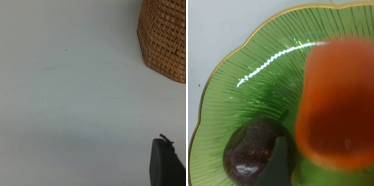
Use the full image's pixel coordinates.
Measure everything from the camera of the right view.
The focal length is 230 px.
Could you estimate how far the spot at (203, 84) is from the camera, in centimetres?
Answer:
Around 30.7 cm.
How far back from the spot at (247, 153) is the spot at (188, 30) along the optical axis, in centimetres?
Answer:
Approximately 15.6 cm.
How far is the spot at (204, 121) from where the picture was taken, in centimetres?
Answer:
24.1 cm from the camera.
